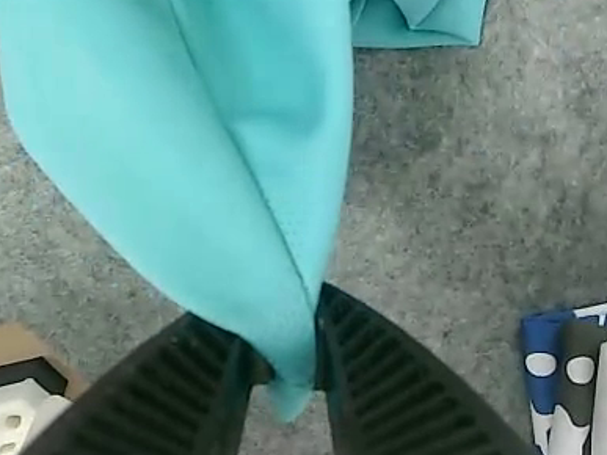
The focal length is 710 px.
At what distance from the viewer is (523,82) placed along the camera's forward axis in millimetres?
253

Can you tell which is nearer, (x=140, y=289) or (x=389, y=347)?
(x=389, y=347)

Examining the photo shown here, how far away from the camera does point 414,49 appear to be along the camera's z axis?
245 millimetres

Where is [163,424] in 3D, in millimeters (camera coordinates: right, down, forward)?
(-18, 26, 97)

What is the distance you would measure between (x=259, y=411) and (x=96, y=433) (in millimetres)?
181

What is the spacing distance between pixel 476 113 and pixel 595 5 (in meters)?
0.059

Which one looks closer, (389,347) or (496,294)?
(389,347)

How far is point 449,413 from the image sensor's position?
97 millimetres

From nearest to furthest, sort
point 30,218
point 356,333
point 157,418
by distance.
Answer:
point 157,418 → point 356,333 → point 30,218

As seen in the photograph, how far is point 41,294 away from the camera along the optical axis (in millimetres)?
248

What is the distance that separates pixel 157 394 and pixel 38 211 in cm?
15.8

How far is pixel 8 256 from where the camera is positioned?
0.244 m

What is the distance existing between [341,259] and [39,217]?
10.4 cm

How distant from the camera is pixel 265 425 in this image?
27.1cm

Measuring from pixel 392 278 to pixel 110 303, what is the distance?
101mm

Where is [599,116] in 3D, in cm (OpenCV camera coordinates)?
(11.2, -4.2, 25.9)

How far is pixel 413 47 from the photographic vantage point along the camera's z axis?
0.802 feet

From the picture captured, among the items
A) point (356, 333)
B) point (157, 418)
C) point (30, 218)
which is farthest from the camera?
point (30, 218)

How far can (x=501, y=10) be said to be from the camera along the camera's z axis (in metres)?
0.245

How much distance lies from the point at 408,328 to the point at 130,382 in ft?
0.589

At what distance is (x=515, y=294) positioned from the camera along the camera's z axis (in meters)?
0.273

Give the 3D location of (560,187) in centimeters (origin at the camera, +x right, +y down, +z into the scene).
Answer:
(9.8, -1.5, 26.5)
